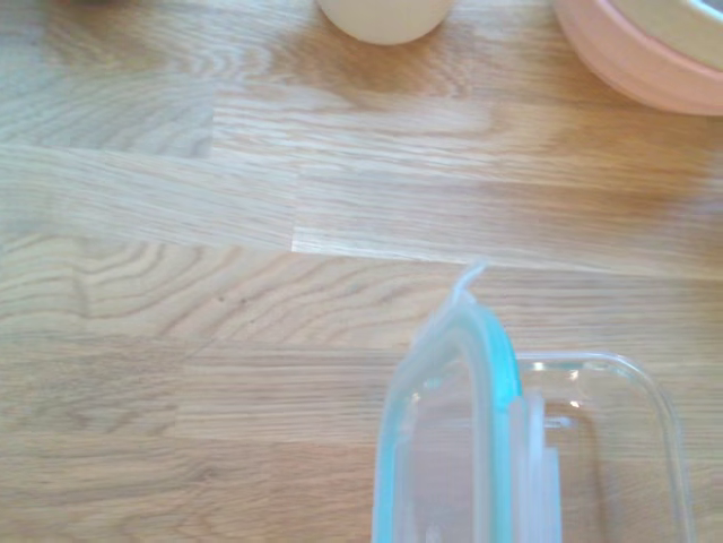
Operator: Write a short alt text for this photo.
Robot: Clear food container and its teal-edged lid on a wooden surface, with other items partly in view at the top.
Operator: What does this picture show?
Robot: It shows a wooden surface seen from above, with a see-through container and a tilted lid near the bottom and parts of a pink bowl and a pale round item along the top edge.
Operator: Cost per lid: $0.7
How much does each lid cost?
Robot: Each lid costs $0.7.
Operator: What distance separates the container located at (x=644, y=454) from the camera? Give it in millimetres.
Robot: about 359 mm
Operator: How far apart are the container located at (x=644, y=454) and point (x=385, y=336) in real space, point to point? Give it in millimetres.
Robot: about 149 mm
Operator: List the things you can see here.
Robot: A clear container, a clear lid with a teal seal, part of a pink bowl, part of a whitish round object, a bit of a dark object and a wooden surface.
